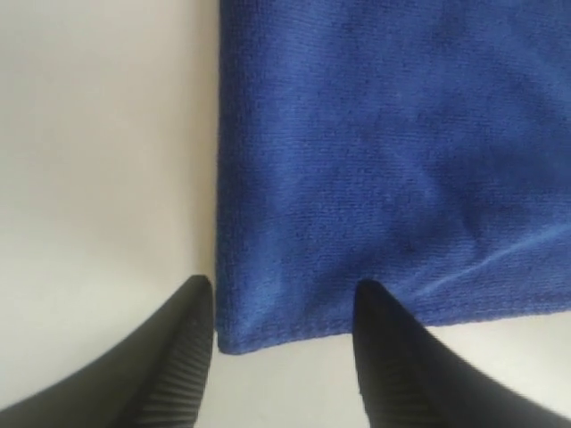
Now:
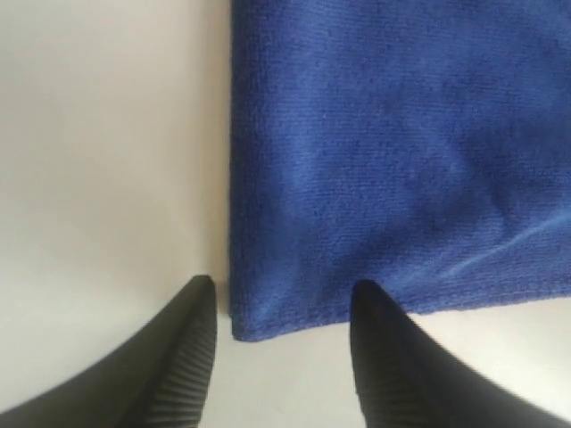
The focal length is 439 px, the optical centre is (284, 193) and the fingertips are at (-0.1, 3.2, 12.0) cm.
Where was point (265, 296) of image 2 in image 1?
[249, 312]
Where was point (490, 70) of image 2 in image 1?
[462, 103]
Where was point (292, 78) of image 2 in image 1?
[275, 112]
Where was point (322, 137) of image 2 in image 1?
[303, 164]
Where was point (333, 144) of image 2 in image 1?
[314, 170]
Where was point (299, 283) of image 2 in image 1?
[281, 299]
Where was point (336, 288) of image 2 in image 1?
[317, 304]
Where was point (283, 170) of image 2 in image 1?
[266, 195]
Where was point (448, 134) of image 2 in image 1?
[422, 161]
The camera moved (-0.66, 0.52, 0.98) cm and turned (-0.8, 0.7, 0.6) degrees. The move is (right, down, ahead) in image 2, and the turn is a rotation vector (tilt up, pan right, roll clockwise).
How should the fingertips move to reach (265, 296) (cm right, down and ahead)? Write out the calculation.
Match in image 1: (249, 312)
Lens distortion: small
Without the rotation = (249, 312) rotated by (0.8, -0.7, -0.6) degrees = (245, 306)
Shift in x = 245 − 265 = -20 px
Pixels from centre = 245 − 284 = -39 px
Depth = (focal length × move right − pixels from centre × move ahead) ÷ shift = (439 × (-0.66) − (-39) × 0.98) ÷ (-20) = (-289.74 − (-38.22)) ÷ (-20) = -251.52 ÷ (-20) = 12.6 cm
Right of the camera = (x − centre x) × depth ÷ focal length = (265 − 284) × 12.6 ÷ 439 = -0.5 cm
Down from the camera = (y − centre y) × depth ÷ focal length = (296 − 193) × 12.6 ÷ 439 = 3.0 cm
From the fingertips = (right, down, depth) − fingertips = (-0.5, 3.0, 12.6) − (-0.1, 3.2, 12.0) = (-0.4, -0.2, 0.6) cm
Would closing now pinch that exact spot? maybe
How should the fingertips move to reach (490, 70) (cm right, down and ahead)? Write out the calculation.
Match in image 1: (462, 103)
Lens distortion: small
Without the rotation = (462, 103) rotated by (0.8, -0.7, -0.6) degrees = (455, 95)
Shift in x = 455 − 490 = -35 px
Pixels from centre = 455 − 284 = 171 px
Depth = (focal length × move right − pixels from centre × move ahead) ÷ shift = (439 × (-0.66) − 171 × 0.98) ÷ (-35) = (-289.74 − 167.58) ÷ (-35) = -457.32 ÷ (-35) = 13.1 cm
Right of the camera = (x − centre x) × depth ÷ focal length = (490 − 284) × 13.1 ÷ 439 = 6.1 cm
Down from the camera = (y − centre y) × depth ÷ focal length = (70 − 193) × 13.1 ÷ 439 = -3.7 cm
From the fingertips = (right, down, depth) − fingertips = (6.1, -3.7, 13.1) − (-0.1, 3.2, 12.0) = (6.2, -6.9, 1.1) cm
Would closing now pinch that exact spot? no
